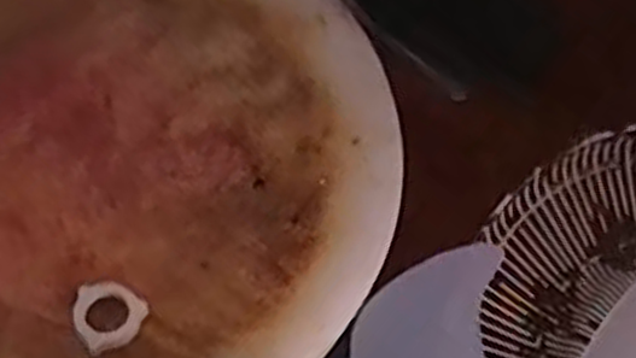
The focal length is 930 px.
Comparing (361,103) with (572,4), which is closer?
(361,103)

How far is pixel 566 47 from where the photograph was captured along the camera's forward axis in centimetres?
83.0

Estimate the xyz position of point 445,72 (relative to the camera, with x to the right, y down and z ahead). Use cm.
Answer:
(11.3, -9.4, 82.1)

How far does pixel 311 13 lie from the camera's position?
73.0 centimetres

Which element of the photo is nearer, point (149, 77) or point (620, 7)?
point (149, 77)

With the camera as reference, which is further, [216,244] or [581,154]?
[581,154]

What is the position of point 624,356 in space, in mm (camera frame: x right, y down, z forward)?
(143, 83, 437)

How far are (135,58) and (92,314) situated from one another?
199 millimetres

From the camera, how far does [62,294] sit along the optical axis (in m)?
0.631

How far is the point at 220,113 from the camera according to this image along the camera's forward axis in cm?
69.5

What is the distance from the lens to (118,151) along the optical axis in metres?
0.674

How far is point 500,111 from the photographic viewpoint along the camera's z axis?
2.668 ft

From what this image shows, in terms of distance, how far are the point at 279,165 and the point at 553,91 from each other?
11.32 inches

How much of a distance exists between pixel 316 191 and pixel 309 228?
3.0 cm

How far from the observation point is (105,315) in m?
0.625

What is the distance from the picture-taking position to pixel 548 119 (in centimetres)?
82.2

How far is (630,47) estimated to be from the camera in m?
0.837

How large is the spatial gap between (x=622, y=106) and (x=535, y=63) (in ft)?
0.298

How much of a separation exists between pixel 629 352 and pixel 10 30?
0.502 metres

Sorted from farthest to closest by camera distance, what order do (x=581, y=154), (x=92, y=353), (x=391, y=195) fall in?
(x=581, y=154)
(x=391, y=195)
(x=92, y=353)

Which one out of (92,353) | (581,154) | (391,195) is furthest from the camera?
(581,154)

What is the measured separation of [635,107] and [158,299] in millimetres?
474

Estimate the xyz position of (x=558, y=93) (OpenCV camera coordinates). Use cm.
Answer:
(21.4, -7.6, 83.2)
